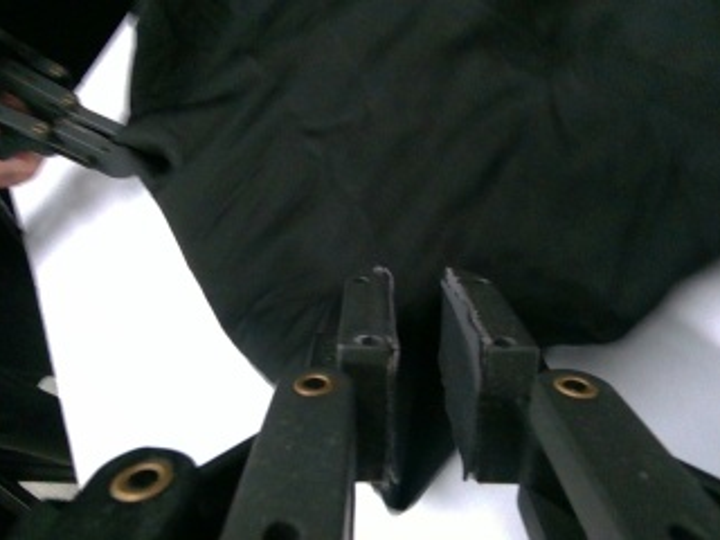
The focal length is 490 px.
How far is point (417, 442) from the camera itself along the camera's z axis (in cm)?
11.9

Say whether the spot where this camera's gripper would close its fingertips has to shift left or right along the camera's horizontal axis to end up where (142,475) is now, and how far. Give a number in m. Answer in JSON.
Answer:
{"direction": "left", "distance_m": 0.036}

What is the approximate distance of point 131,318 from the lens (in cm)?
26.8

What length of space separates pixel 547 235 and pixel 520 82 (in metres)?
0.065

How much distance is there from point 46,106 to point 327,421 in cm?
30.7

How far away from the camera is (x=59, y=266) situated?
1.204 feet

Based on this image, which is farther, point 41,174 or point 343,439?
point 41,174

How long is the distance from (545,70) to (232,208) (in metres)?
0.142

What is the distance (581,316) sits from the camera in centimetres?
11.1

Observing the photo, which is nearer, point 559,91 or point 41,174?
point 559,91

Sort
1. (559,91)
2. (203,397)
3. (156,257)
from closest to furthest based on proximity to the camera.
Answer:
(559,91) < (203,397) < (156,257)

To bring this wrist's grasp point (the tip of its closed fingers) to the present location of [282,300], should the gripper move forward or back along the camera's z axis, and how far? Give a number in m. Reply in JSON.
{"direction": "forward", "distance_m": 0.077}

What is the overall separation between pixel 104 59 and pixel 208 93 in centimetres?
27.4

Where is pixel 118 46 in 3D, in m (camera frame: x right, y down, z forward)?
(-0.231, -0.215, 0.468)

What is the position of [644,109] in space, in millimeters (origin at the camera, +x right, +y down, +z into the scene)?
(75, -42, 127)

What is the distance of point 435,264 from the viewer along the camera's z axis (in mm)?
160

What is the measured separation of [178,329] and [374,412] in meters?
0.181

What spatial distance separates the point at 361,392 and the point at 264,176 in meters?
0.168

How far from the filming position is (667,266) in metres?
0.099

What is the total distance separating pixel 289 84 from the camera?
24.5 cm

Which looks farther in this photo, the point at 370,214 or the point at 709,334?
the point at 370,214

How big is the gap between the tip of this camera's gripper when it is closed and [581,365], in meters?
0.041

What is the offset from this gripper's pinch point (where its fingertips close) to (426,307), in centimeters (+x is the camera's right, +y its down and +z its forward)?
(1.0, 0.5, 3.5)

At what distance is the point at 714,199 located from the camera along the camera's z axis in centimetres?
9.8

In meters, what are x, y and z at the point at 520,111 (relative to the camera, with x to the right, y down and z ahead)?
(0.054, -0.053, 0.163)

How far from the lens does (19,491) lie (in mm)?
1267

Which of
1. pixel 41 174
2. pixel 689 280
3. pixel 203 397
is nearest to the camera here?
pixel 689 280
